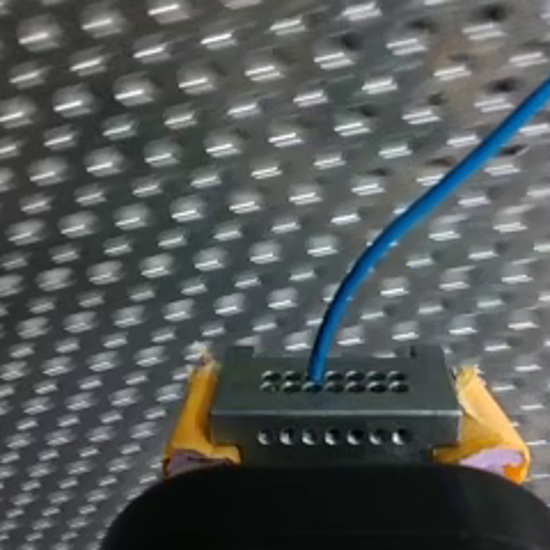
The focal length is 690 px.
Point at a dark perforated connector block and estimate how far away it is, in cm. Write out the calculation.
Position in the image: (376, 415)
Endpoints: (213, 407), (456, 404)
Size in the image = sqrt((456 - 213)**2 + (407 - 404)**2) = 243 px
True size ~ 4.0 cm
Depth = focal length * true size / size in the image = 690 * 4.0 / 243 = 11.4 cm
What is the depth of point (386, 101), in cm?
19.5
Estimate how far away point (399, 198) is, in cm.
21.2
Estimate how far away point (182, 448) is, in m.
0.113
